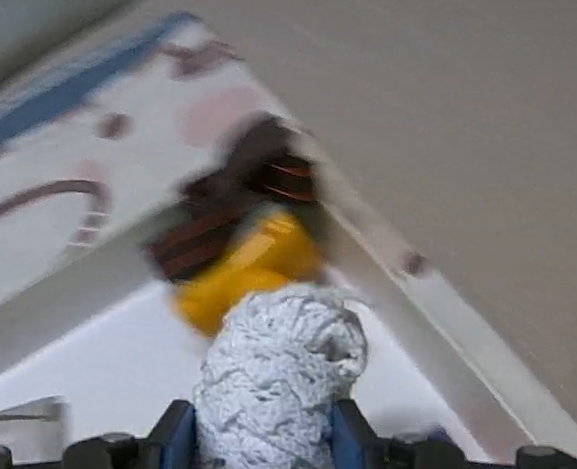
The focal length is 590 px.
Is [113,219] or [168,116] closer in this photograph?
[113,219]

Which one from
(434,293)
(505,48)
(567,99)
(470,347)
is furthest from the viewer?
(505,48)

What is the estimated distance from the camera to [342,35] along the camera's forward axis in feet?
1.57

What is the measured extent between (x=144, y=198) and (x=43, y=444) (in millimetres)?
183

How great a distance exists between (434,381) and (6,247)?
30.7cm

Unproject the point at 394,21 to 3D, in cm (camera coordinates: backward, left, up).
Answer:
(-47.5, -9.0, 18.2)

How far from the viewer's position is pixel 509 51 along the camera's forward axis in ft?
1.39

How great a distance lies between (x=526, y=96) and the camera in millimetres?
392

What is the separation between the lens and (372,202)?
0.36 meters

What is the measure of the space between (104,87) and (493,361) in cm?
37.1

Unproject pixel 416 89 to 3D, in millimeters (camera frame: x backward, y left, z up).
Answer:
(-417, -94, 107)

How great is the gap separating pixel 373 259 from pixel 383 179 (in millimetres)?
115

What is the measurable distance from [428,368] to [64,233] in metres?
0.27

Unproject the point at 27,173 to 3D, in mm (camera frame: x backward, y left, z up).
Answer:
(-425, 202, 49)

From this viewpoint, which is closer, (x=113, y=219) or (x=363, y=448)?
(x=363, y=448)

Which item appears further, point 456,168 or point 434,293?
point 456,168

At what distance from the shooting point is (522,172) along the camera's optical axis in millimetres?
353

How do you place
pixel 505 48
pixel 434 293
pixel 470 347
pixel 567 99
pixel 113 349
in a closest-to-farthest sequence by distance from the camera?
pixel 470 347 < pixel 434 293 < pixel 113 349 < pixel 567 99 < pixel 505 48

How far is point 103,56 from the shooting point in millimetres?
518

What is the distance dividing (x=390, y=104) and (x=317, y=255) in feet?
0.53

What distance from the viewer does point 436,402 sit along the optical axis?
262 millimetres

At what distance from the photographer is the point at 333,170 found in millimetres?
360

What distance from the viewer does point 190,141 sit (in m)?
0.41
